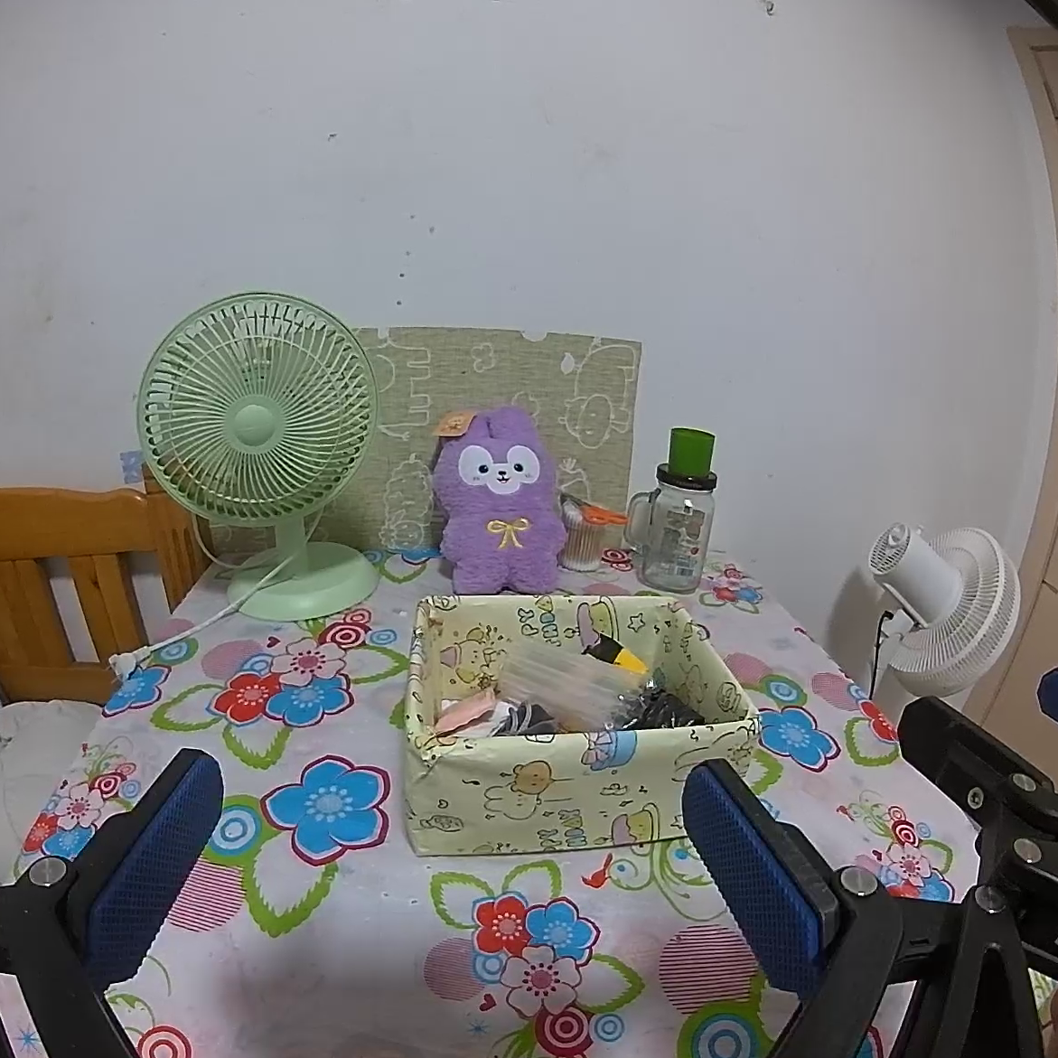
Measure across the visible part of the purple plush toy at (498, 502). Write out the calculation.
Physical span ≈ 12.6 cm
Opposite edges: (445, 509), (556, 496)
Span in the image = √((556 − 445)² + (509 − 496)²) = 112 px
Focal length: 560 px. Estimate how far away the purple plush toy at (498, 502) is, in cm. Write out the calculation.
Depth = focal length × physical span ÷ span in the image = 560 × 12.6 ÷ 112 = 63.0 cm
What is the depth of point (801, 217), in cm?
53.0
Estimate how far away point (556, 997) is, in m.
0.224
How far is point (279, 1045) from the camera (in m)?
0.194
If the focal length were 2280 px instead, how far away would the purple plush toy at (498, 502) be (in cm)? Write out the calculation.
Depth = focal length × physical span ÷ span in the image = 2280 × 12.6 ÷ 112 = 256.5 cm
